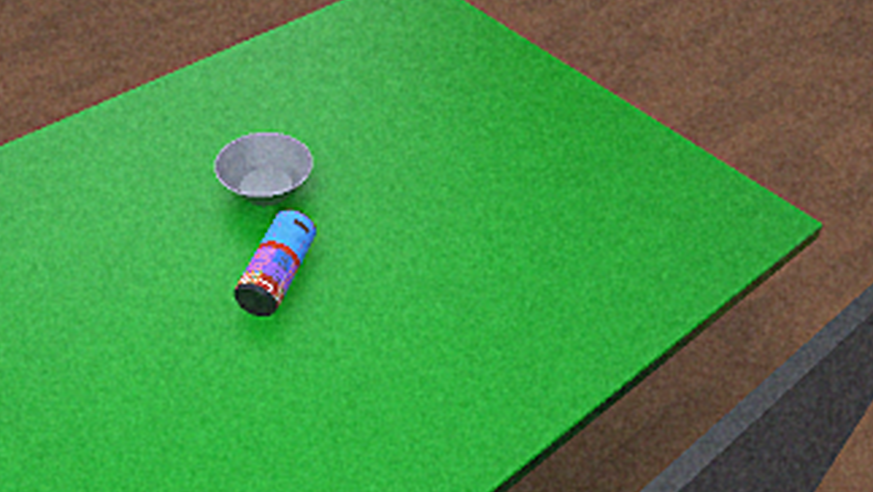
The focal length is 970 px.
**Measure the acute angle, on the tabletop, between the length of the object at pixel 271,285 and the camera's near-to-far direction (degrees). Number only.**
13

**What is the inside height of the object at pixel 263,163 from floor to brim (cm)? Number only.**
3.9

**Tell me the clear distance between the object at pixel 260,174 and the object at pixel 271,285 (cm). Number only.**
2.7

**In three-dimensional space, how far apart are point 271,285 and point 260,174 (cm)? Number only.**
23.6

